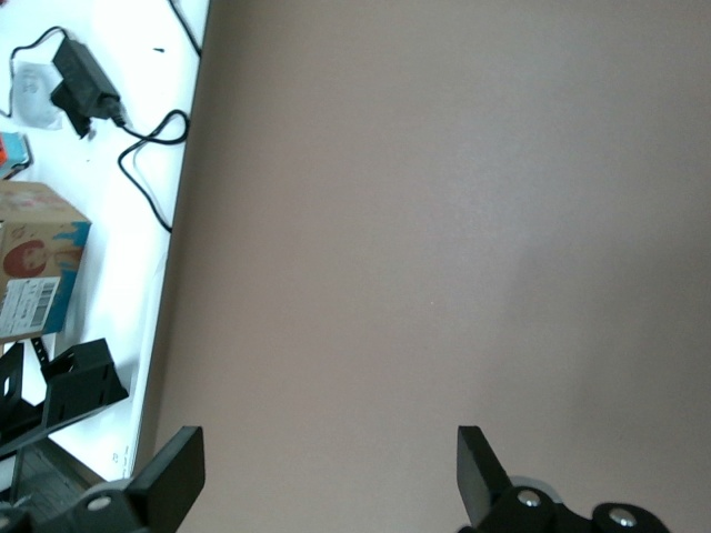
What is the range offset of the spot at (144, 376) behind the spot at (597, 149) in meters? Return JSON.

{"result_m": 0.265}

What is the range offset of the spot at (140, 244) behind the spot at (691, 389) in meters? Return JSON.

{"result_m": 0.255}

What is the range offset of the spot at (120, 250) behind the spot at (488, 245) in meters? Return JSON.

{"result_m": 0.215}

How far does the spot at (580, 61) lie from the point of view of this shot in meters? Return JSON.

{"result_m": 0.350}

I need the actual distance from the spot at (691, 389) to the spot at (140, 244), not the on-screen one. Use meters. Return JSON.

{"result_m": 0.634}

